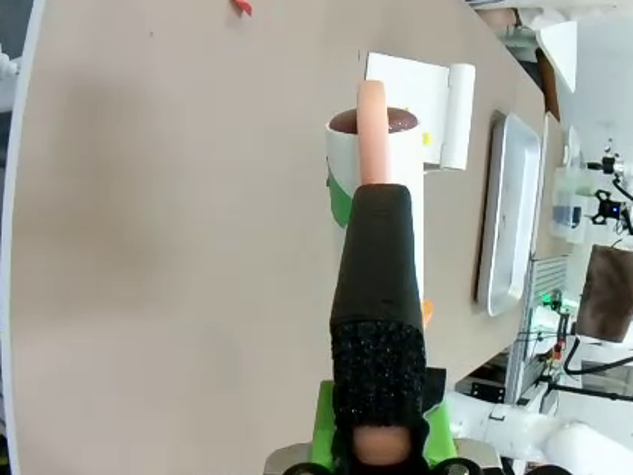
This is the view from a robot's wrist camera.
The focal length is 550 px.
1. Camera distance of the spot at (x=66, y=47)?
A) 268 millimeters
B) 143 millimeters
A)
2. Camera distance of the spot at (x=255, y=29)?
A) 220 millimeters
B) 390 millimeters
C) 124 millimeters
B)
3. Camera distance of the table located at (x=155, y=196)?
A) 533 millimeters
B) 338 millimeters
B)
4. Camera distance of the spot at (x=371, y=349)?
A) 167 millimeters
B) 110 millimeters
B)
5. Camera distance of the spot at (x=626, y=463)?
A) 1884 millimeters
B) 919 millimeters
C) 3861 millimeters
B)
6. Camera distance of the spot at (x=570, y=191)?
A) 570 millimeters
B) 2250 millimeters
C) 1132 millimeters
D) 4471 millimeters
B)
